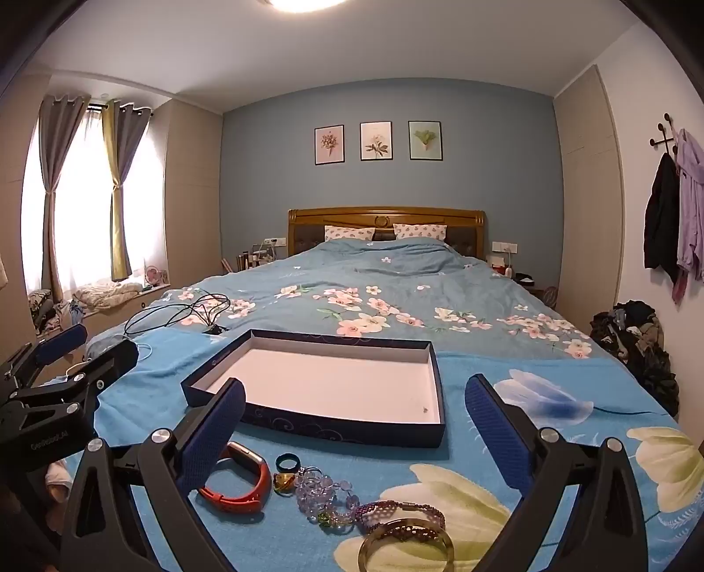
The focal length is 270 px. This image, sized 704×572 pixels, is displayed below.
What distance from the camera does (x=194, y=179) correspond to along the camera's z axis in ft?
7.32

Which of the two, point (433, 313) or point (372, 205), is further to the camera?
point (372, 205)

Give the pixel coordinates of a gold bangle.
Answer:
(404,548)

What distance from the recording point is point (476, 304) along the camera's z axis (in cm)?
98.1

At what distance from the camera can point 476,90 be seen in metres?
1.75

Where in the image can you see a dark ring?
(289, 462)

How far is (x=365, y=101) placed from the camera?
2041mm

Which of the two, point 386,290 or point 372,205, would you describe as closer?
point 386,290

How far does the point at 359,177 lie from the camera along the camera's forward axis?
2.28m

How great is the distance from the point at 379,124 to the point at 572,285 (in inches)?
89.31

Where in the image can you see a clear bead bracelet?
(322, 489)

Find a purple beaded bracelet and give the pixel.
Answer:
[396,513]

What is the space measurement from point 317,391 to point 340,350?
99 mm

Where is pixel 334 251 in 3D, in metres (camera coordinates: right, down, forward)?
(-0.149, -0.413, 2.062)

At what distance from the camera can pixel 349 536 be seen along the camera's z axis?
141 mm

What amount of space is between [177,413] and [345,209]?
7.594ft

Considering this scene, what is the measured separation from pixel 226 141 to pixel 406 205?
7.197 feet

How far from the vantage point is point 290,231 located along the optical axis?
2.49m

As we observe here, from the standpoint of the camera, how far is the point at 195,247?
2424 millimetres

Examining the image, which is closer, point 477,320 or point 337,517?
point 337,517

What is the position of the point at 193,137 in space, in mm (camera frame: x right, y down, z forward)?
(-1664, -1741, 2053)

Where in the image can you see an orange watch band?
[238,495]
